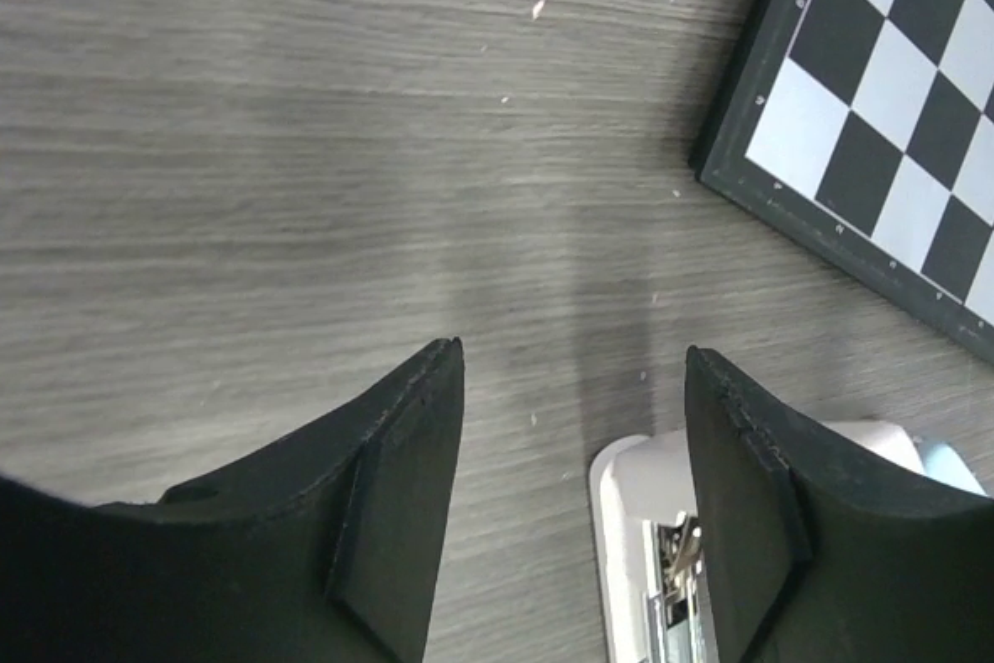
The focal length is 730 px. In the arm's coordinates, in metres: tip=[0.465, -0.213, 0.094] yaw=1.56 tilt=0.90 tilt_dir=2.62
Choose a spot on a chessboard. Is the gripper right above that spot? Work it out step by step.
Chessboard: pixel (957, 123)
Where the gripper would land: (445, 307)
Gap right in the image: about 0.203 m
Gap up in the image: about 0.059 m
Image right, in the arm's axes = (cos(yaw), sin(yaw)) = (cos(1.56), sin(1.56)) = (0.011, 1.000)
Image up, in the arm's axes = (-sin(yaw), cos(yaw)) = (-1.000, 0.011)
Move = gap right * image right + gap up * image up = 0.203 * (0.011, 1.000) + 0.059 * (-1.000, 0.011) = (-0.057, 0.204) m
Target = tip + move = (0.465, -0.213) + (-0.057, 0.204) = (0.408, -0.009) m
Length of the move = sqrt((-0.057)^2 + 0.204^2) = 0.212 m
Lined up (within 0.02 m)? 0.212 >= 0.02, so no
